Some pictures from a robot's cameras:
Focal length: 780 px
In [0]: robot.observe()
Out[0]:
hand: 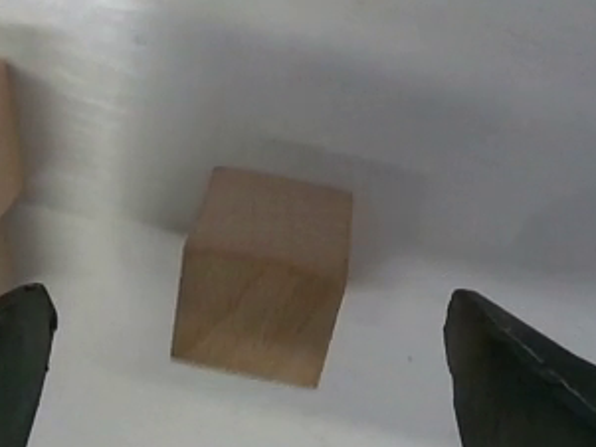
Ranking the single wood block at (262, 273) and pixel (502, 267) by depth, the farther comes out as pixel (502, 267).
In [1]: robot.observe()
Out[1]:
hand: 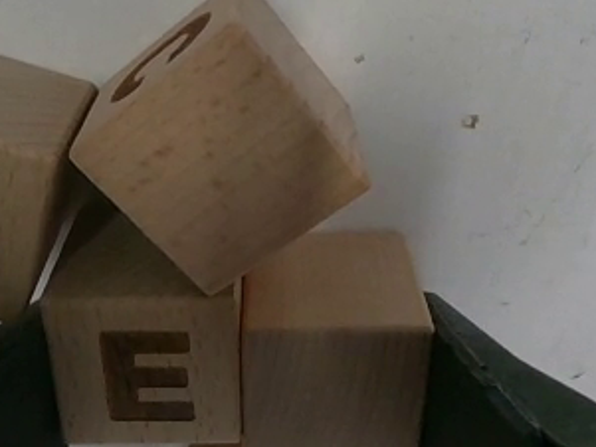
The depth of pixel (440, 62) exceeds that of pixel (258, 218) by 2.2 cm.
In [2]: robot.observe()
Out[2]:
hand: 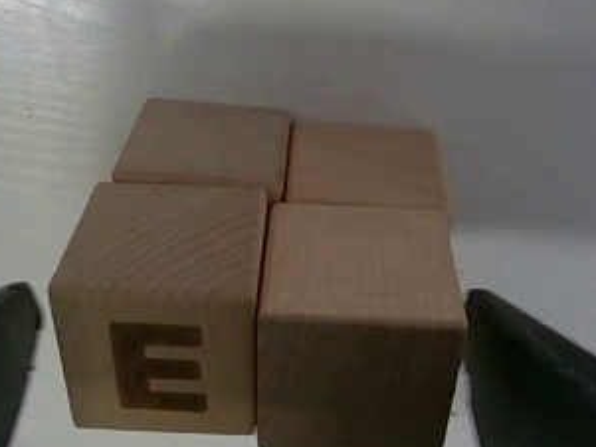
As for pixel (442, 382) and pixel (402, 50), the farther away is pixel (402, 50).
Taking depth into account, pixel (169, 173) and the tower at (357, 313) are 4.5 cm apart.
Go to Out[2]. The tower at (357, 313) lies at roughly 11.2 cm from the camera.
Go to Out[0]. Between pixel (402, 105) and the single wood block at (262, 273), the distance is 4.3 cm.
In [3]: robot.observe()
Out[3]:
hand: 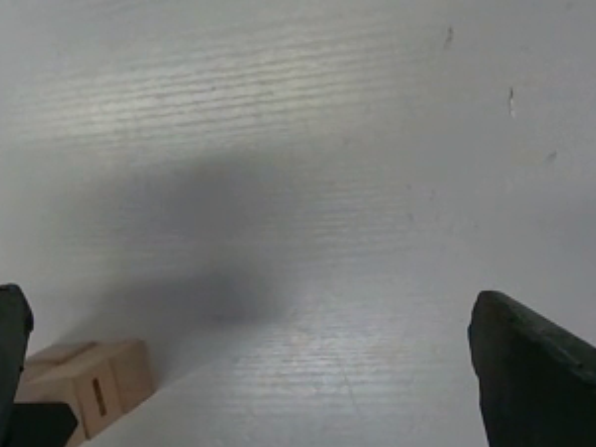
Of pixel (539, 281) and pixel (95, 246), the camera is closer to pixel (539, 281).
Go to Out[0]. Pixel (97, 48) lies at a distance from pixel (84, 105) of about 1.3 cm.
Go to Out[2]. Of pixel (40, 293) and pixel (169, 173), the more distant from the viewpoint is pixel (40, 293).
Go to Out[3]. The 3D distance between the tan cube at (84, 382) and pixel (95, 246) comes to 7.7 cm.
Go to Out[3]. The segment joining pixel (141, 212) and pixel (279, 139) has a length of 8.3 cm.
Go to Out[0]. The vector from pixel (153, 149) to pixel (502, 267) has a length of 7.8 cm.
